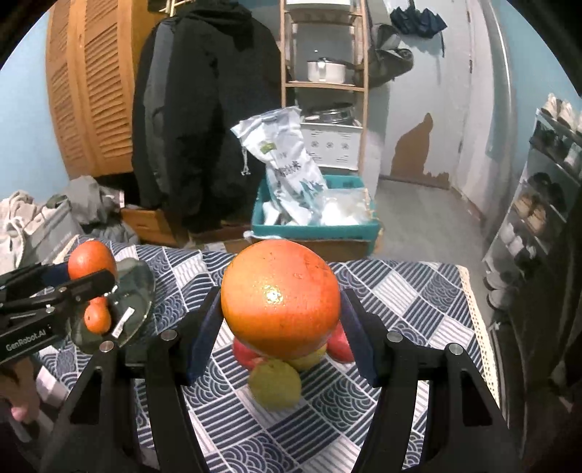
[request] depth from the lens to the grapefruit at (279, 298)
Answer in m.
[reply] ~0.095 metres.
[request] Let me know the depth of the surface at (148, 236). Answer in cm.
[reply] ~98.9 centimetres.
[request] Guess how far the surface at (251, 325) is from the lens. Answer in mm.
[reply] ~95 millimetres.
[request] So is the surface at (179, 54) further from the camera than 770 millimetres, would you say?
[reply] No.
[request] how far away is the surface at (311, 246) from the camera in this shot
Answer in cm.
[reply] ~60.5 centimetres.
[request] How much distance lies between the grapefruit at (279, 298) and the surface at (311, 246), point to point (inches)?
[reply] ~20.3 inches.
